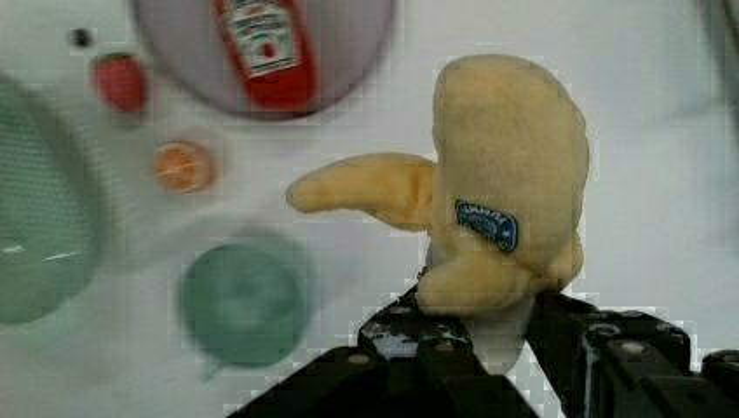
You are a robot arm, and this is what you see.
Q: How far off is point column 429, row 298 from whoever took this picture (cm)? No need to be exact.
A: 14 cm
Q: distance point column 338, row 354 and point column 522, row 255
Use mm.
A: 56 mm
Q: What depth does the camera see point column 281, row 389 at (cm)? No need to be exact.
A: 10 cm
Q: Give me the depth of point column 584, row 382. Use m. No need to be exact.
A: 0.13 m
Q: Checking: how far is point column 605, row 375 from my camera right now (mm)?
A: 117 mm
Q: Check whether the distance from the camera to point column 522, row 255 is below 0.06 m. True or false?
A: false
